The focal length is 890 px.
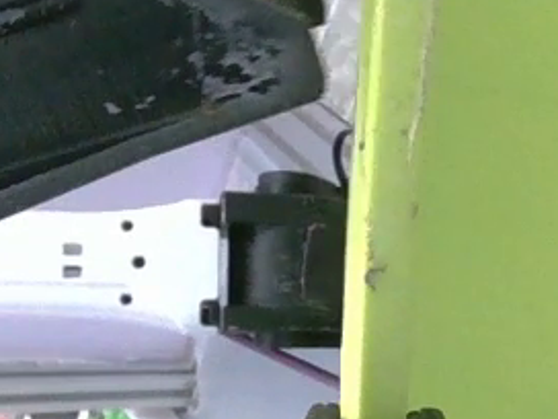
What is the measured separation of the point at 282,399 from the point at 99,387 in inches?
6.96

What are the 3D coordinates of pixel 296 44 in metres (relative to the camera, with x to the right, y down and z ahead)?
(0.003, -0.024, 0.135)

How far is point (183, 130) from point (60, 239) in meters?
0.31

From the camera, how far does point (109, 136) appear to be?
13.8cm

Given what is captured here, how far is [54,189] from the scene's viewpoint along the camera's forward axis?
5.43 inches

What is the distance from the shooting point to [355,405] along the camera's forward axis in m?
0.13

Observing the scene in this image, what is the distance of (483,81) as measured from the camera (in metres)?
0.19

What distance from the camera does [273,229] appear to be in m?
0.44

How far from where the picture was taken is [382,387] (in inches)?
4.99

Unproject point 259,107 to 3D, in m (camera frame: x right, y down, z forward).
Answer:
(-0.002, -0.015, 0.138)

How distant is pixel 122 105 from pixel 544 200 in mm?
96

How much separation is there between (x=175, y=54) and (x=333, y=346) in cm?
34.2

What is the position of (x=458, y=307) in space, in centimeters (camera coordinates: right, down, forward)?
(3.8, 2.0, 18.4)

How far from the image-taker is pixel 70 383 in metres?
0.76

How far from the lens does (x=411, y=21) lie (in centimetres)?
12.8

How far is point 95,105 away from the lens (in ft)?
0.45

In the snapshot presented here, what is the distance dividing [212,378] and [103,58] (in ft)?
2.24
